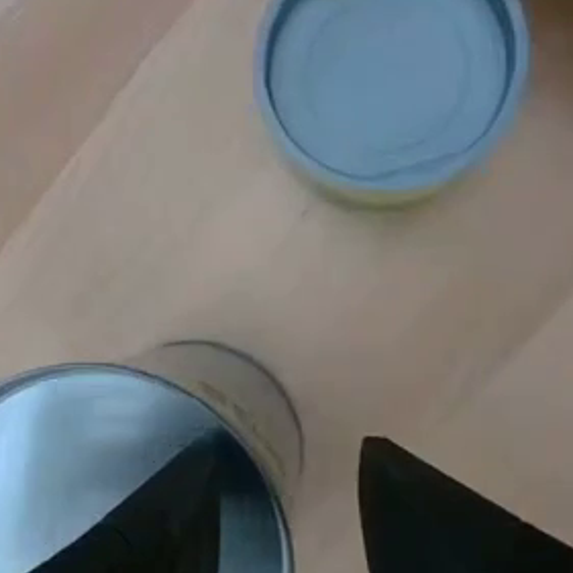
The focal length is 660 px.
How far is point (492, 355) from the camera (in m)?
0.188
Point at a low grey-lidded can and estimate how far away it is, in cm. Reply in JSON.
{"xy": [60, 441], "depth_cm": 11.5}
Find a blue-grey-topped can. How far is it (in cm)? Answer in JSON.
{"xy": [390, 47], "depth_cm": 16.6}
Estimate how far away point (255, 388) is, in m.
0.196
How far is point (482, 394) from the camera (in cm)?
18.9
